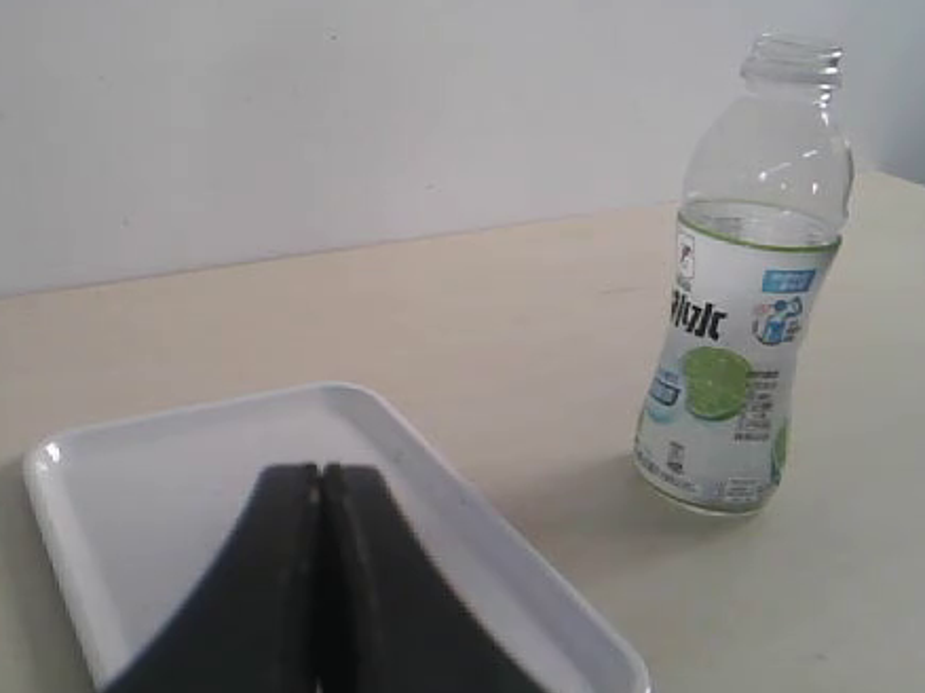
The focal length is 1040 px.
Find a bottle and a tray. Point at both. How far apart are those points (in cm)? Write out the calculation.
Bottle: pixel (746, 324), depth ≈ 46.9 cm
Tray: pixel (535, 594), depth ≈ 43.7 cm
Gap across the image ≈ 15.1 cm
Depth gap = 46.9 - 43.7 = 3.2 cm
Distance = √(gap across the image² + depth gap²) = √(15.1² + 3.2²) = 15.4 cm
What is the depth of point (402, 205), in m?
0.81
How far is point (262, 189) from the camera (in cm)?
74.3
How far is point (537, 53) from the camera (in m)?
0.80
